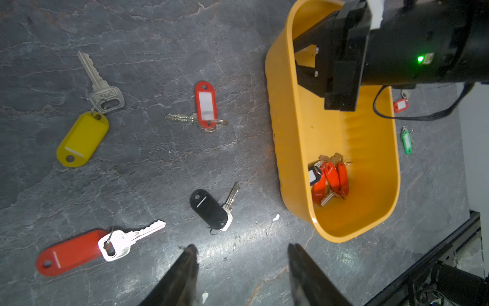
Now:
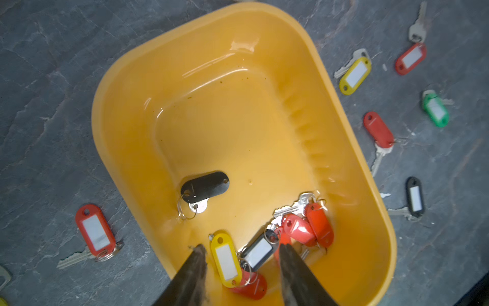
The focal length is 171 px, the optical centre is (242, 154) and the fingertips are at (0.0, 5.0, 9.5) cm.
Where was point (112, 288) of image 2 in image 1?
[199, 158]
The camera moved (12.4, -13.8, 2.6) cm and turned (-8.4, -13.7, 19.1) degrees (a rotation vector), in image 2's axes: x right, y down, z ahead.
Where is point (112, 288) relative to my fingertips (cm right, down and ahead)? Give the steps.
In image 1: (199, 158)
Lens distortion: small
With the camera's turn undone = (199, 158) rotated by (8.4, 13.7, -19.1) degrees = (239, 140)
Disparity in y = 140 − 288 = -148 px
Pixels from centre = 140 − 154 = -14 px
Depth = (focal length × move down − pixels from centre × move ahead) / disparity = (171 × (-13.8) − (-14) × 2.6) / (-148) = (-2359.8 − (-36.4)) / (-148) = -2323.4 / (-148) = 15.7 cm
Right of the camera ≈ -12.0 cm
Down from the camera ≈ 11.5 cm
Offset = (right, down, depth) − fingertips = (-12.0, 11.5, 15.7) − (0.0, 5.0, 9.5) = (-12.0, 6.5, 6.2) cm
If I closed now, would that point be between the fingertips? no
